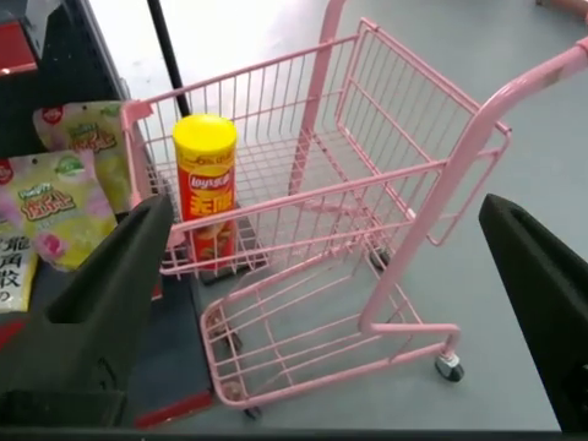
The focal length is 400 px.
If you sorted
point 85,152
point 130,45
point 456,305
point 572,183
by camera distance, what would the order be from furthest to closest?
1. point 130,45
2. point 572,183
3. point 456,305
4. point 85,152

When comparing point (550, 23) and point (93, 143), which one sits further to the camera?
point (550, 23)

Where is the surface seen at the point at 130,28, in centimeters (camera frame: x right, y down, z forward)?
(-97.2, -114.0, 239.7)

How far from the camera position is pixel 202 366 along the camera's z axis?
3.152 feet

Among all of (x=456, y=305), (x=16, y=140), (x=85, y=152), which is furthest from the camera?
(x=456, y=305)

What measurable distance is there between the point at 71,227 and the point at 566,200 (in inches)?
66.99

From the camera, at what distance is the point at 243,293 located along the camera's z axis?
1.14 metres

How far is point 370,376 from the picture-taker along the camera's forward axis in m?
1.14

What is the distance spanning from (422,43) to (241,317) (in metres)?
2.08

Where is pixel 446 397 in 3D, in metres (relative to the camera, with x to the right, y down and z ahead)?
(0.415, 0.483, 1.100)

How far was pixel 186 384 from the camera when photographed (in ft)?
3.07

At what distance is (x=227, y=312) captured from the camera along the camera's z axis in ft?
3.85

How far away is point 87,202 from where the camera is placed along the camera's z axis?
618 millimetres

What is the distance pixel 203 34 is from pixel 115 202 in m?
1.97

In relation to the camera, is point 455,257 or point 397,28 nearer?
point 455,257

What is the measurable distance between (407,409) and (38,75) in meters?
1.12

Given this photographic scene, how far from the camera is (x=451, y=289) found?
1.31m

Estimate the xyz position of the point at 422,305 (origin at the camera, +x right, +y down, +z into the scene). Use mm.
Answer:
(403, 269, 1276)

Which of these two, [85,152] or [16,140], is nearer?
[85,152]

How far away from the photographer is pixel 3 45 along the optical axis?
0.37 metres

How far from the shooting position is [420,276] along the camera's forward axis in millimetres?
1341

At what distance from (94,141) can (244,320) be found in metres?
0.67

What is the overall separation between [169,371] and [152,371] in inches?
1.60
